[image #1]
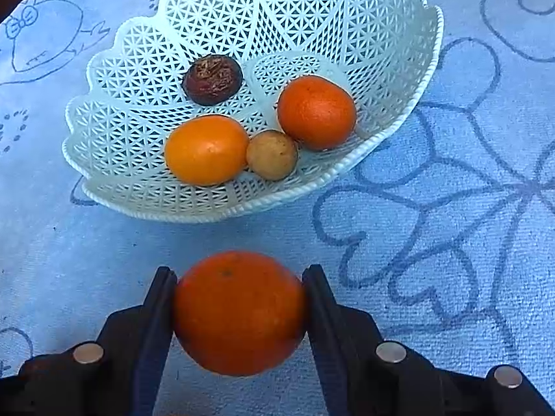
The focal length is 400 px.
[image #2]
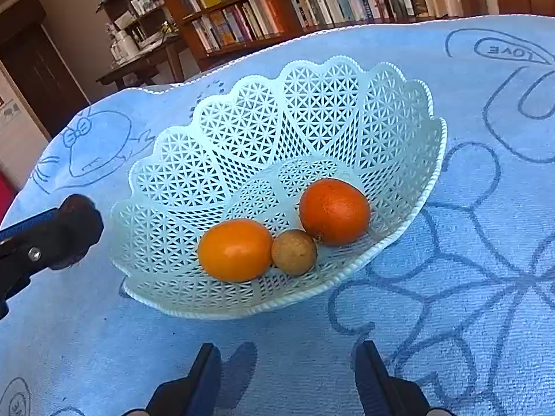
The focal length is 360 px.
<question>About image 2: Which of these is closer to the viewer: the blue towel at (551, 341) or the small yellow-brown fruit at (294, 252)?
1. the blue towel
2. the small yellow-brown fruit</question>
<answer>1.</answer>
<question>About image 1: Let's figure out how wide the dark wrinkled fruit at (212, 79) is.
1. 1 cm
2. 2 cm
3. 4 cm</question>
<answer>3.</answer>
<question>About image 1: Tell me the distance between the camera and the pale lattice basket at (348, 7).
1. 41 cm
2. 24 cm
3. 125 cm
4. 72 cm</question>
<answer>2.</answer>
